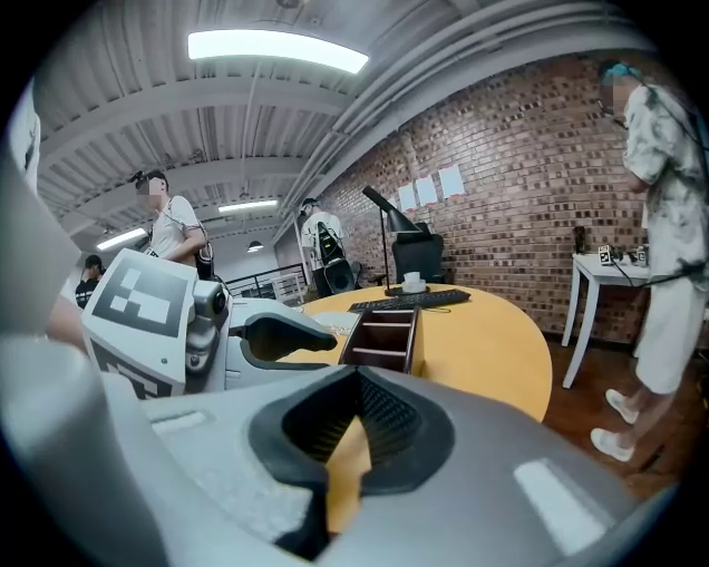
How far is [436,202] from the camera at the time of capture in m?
1.55

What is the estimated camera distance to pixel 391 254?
2283 mm

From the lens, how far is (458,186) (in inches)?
51.46

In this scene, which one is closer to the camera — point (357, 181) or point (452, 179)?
point (452, 179)

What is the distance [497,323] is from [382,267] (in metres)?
2.18

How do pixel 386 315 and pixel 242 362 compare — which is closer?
pixel 242 362

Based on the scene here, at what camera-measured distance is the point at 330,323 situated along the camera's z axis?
0.54m

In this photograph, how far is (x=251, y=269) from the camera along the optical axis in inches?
173.50

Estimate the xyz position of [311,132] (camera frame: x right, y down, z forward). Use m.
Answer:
(-0.680, -2.362, 2.047)

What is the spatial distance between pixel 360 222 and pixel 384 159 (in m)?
1.00

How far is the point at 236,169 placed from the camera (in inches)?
85.20

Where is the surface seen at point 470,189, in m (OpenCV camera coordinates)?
(1.063, -0.856, 1.229)

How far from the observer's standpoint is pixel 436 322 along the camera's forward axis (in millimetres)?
443

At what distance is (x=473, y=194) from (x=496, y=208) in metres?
0.25

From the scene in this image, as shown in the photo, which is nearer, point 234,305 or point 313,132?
point 234,305

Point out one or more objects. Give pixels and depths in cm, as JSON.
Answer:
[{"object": "organizer", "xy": [384, 333], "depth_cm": 26.7}]

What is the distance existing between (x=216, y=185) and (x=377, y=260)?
11.686 ft

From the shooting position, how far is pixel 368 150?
6.623ft
